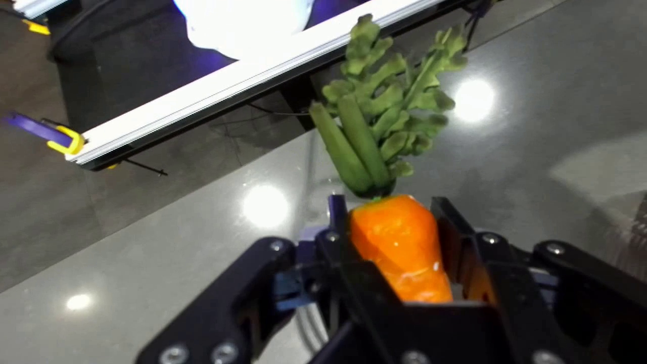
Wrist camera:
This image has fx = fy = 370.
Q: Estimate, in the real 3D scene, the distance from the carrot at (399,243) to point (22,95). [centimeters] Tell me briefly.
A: From the carrot at (399,243) to point (22,95) it is 174.3 cm.
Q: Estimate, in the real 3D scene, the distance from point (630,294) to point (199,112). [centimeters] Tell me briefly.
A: From point (630,294) to point (199,112) it is 45.3 cm.
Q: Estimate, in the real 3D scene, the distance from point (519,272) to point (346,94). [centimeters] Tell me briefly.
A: From point (519,272) to point (346,94) it is 9.0 cm.
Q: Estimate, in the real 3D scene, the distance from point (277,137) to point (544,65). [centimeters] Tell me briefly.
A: From point (277,137) to point (544,65) it is 90.2 cm.
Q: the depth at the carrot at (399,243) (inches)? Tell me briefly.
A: The carrot at (399,243) lies at roughly 5.4 in from the camera.
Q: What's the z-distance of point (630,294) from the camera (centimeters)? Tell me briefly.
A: The depth of point (630,294) is 9.8 cm.
